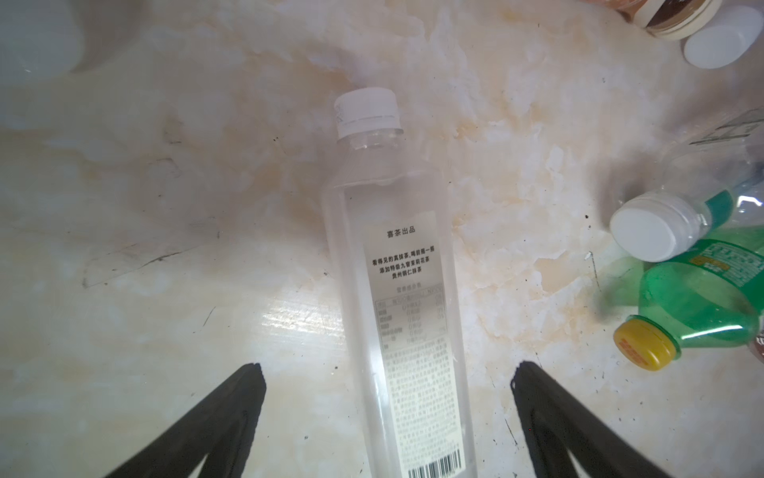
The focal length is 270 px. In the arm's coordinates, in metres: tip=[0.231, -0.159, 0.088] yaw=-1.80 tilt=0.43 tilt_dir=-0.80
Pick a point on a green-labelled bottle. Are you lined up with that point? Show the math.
Green-labelled bottle: pixel (701, 292)
Going straight down, the gripper lands at: (373, 346)
Error right in the image: about 0.235 m
Error up in the image: about -0.003 m
Image right, in the arm's axes = (cos(yaw), sin(yaw)) = (cos(-1.80), sin(-1.80)) = (-0.227, -0.974)
Image up, in the arm's axes = (-sin(yaw), cos(yaw)) = (0.974, -0.227)
Move = error right * image right + error up * image up = 0.235 * (-0.227, -0.974) + (-0.003) * (0.974, -0.227) = (-0.056, -0.228) m
Goal = tip + move = (0.231, -0.159) + (-0.056, -0.228) = (0.175, -0.387) m
Length of the move = sqrt((-0.056)^2 + (-0.228)^2) = 0.235 m
Lined up (within 0.02 m)? 0.235 >= 0.02, so no
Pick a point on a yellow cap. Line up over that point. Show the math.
Yellow cap: pixel (640, 339)
Going straight down, the gripper lands at: (373, 346)
Error right in the image: about 0.194 m
Error up in the image: about -0.033 m, after correcting for the viewing angle (in raw pixels, the point is above the landing spot)
Image right, in the arm's axes = (cos(yaw), sin(yaw)) = (cos(-1.80), sin(-1.80)) = (-0.227, -0.974)
Image up, in the arm's axes = (-sin(yaw), cos(yaw)) = (0.974, -0.227)
Move = error right * image right + error up * image up = 0.194 * (-0.227, -0.974) + (-0.033) * (0.974, -0.227) = (-0.076, -0.181) m
Goal = tip + move = (0.231, -0.159) + (-0.076, -0.181) = (0.155, -0.340) m
Length of the move = sqrt((-0.076)^2 + (-0.181)^2) = 0.196 m
Lined up already (within 0.02 m)? 0.196 >= 0.02, so no
